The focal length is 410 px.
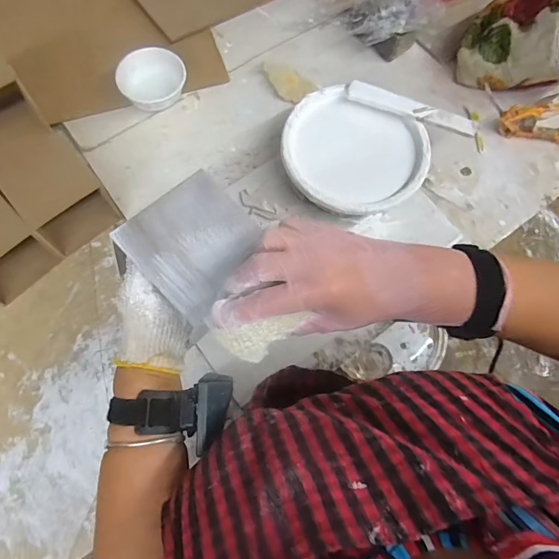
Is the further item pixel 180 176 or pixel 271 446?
pixel 180 176

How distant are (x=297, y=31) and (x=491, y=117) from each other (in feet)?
1.28

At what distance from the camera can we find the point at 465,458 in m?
0.24

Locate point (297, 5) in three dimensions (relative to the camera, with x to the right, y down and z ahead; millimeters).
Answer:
(31, -536, 801)

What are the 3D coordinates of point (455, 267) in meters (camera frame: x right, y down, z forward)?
(0.130, -0.009, 0.321)

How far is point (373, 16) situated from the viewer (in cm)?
75.4

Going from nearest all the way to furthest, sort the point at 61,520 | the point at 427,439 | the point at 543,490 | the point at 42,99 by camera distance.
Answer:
the point at 543,490, the point at 427,439, the point at 61,520, the point at 42,99

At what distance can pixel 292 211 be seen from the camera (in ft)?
2.17

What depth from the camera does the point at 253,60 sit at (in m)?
0.77

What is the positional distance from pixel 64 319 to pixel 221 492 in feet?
1.47

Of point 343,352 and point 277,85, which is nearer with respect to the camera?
point 343,352

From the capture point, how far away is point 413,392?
29.9 cm

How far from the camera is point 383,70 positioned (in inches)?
31.46

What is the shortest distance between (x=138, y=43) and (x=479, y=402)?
2.572ft

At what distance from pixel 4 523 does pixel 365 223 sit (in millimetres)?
668

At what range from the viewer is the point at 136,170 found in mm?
683

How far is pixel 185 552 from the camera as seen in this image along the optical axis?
0.795 ft

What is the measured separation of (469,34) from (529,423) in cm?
76.2

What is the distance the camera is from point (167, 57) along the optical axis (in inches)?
26.55

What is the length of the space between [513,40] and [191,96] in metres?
0.56

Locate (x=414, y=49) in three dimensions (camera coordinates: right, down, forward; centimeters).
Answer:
(26.3, -45.7, 83.3)

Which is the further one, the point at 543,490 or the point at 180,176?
the point at 180,176

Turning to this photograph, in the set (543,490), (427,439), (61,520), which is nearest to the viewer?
(543,490)
